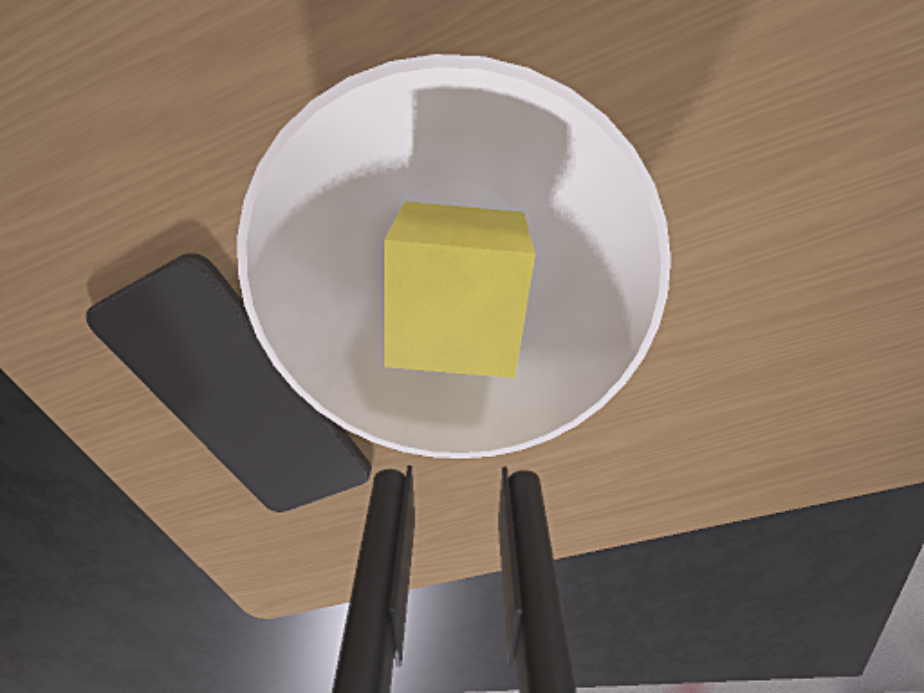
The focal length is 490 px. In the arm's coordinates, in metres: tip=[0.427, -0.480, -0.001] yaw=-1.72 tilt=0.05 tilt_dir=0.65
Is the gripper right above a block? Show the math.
Block: at (455, 289)
Spot straight below the gripper: (467, 307)
Offset right in the picture ≈ -0.004 m
Offset up in the picture ≈ 0.006 m
Picture right, in the arm's axes = (cos(yaw), sin(yaw)) = (cos(-1.72), sin(-1.72)) = (-0.149, -0.989)
Picture up, in the arm's axes = (-sin(yaw), cos(yaw)) = (0.989, -0.149)
Move = offset right × picture right + offset up × picture up = -0.004 × (-0.149, -0.989) + 0.006 × (0.989, -0.149) = (0.007, 0.003) m
Goal = tip + move = (0.427, -0.480) + (0.007, 0.003) = (0.434, -0.477) m
Distance to move = √(0.007² + 0.003²) = 0.008 m
Lined up (within 0.02 m)? 0.008 < 0.02, so yes
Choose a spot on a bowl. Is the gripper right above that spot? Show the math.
Bowl: at (466, 161)
Spot straight below the gripper: (467, 307)
Offset right in the picture ≈ -0.002 m
Offset up in the picture ≈ 0.039 m
Picture right, in the arm's axes = (cos(yaw), sin(yaw)) = (cos(-1.72), sin(-1.72)) = (-0.149, -0.989)
Picture up, in the arm's axes = (-sin(yaw), cos(yaw)) = (0.989, -0.149)
Move = offset right × picture right + offset up × picture up = -0.002 × (-0.149, -0.989) + 0.039 × (0.989, -0.149) = (0.039, -0.004) m
Goal = tip + move = (0.427, -0.480) + (0.039, -0.004) = (0.466, -0.484) m
Distance to move = √(0.039² + (-0.004)²) = 0.039 m
Lined up (within 0.02 m)? 0.039 ≥ 0.02, so no
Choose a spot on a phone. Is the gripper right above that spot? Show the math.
Phone: at (226, 383)
Spot straight below the gripper: (467, 307)
Offset right in the picture ≈ -0.120 m
Offset up in the picture ≈ -0.069 m
Picture right, in the arm's axes = (cos(yaw), sin(yaw)) = (cos(-1.72), sin(-1.72)) = (-0.149, -0.989)
Picture up, in the arm's axes = (-sin(yaw), cos(yaw)) = (0.989, -0.149)
Move = offset right × picture right + offset up × picture up = -0.120 × (-0.149, -0.989) + (-0.069) × (0.989, -0.149) = (-0.050, 0.129) m
Goal = tip + move = (0.427, -0.480) + (-0.050, 0.129) = (0.377, -0.351) m
Distance to move = √((-0.050)² + 0.129²) = 0.138 m
Lined up (within 0.02 m)? 0.138 ≥ 0.02, so no
